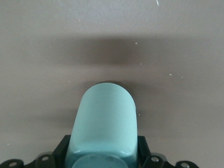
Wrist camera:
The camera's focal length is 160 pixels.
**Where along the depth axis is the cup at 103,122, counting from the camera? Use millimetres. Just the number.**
132

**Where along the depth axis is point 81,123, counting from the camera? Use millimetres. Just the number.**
137

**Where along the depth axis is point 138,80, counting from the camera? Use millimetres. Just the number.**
190

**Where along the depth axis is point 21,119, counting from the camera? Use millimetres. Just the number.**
215

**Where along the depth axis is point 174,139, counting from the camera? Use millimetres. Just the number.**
220

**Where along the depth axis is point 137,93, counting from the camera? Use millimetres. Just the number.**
196

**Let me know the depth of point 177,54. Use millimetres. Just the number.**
178

